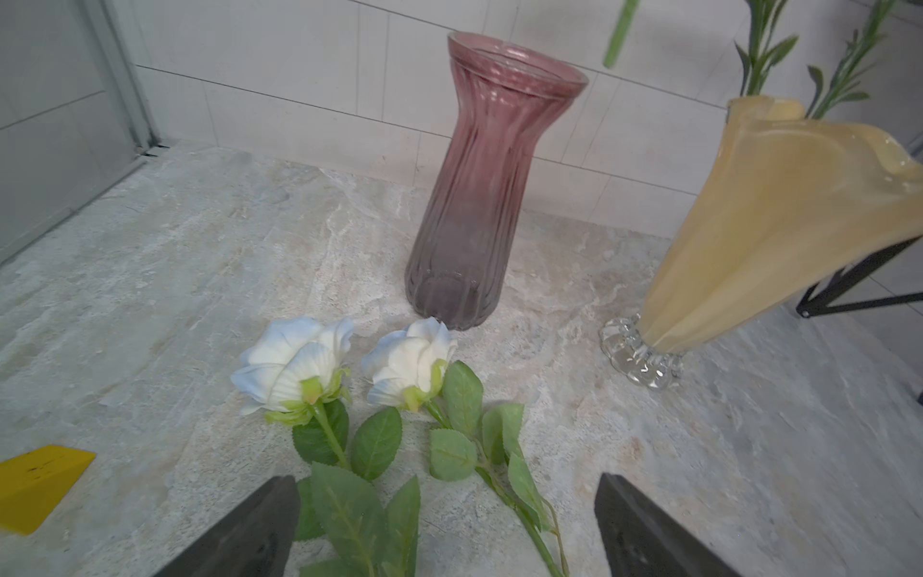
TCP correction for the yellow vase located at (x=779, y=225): 22.0cm right and 3.2cm up.
